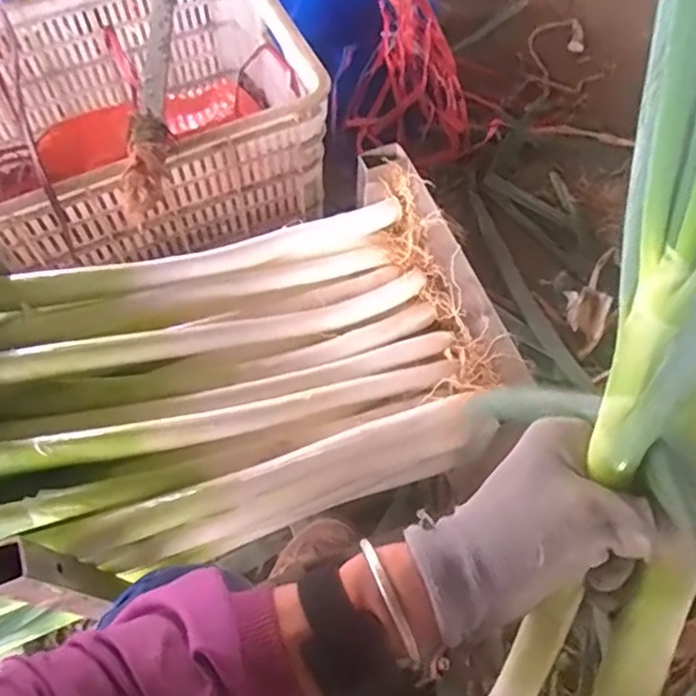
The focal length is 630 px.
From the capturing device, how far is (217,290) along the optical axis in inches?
22.58

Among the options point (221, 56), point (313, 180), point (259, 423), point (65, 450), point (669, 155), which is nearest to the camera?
point (669, 155)

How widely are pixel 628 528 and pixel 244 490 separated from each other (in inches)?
11.06

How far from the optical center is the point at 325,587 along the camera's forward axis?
0.281 meters

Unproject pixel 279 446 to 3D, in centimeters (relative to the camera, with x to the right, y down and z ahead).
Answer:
(-5.6, 8.0, 50.3)

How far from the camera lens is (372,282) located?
59.7 cm

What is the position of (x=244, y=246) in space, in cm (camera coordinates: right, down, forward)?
(-9.6, -9.3, 58.8)

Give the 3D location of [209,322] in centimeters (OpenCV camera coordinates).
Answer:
(-12.3, -2.2, 55.3)

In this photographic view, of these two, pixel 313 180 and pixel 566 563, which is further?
pixel 313 180

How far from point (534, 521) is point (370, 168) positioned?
39.8 cm

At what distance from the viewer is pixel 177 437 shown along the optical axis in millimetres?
470

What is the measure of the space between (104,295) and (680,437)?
43.3 cm

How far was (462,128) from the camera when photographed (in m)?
1.057

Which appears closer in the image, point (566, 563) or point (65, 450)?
point (566, 563)

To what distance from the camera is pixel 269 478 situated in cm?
47.5

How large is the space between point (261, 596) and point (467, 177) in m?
0.893

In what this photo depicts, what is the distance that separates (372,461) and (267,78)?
0.664 metres

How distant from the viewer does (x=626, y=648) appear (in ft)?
0.958

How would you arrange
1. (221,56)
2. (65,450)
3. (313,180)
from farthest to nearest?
(221,56) → (313,180) → (65,450)

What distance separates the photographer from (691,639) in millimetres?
653

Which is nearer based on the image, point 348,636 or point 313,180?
point 348,636

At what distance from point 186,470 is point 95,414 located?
9.0 centimetres

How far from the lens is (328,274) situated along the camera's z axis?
0.608 metres
